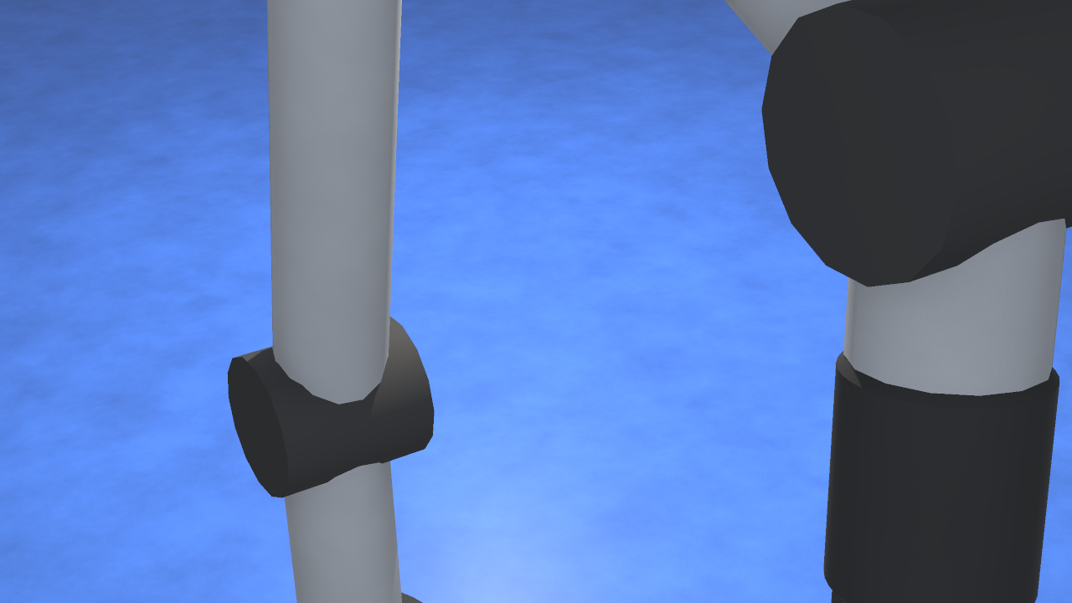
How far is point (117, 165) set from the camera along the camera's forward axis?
5.444 feet

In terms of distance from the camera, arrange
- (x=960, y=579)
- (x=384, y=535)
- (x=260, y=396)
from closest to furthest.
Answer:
(x=960, y=579) → (x=260, y=396) → (x=384, y=535)

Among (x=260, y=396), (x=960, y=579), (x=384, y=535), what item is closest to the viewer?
(x=960, y=579)

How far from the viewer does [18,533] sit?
1.08 m

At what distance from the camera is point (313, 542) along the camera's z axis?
0.86 metres

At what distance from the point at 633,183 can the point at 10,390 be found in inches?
24.11

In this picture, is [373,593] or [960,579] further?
[373,593]

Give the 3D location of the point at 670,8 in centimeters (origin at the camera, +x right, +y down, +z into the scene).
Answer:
(16.8, -36.6, 207.6)

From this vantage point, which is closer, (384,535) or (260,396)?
(260,396)

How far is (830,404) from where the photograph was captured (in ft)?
3.93

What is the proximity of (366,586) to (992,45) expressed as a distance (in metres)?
0.55

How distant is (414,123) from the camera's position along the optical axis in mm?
1739

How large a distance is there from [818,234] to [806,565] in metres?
0.60

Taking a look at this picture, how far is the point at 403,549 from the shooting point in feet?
3.45

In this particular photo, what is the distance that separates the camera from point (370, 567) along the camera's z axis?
0.87 meters

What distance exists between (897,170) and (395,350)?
454 millimetres

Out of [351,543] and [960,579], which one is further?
[351,543]

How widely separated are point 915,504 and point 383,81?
0.35 m

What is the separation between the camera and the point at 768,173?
5.204ft

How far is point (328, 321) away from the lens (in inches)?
30.90

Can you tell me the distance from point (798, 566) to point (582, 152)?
2.335 feet

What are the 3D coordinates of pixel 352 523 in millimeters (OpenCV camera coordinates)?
(-95, 115, 855)

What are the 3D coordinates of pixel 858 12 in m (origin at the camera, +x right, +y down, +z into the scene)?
(0.081, -0.072, 0.415)
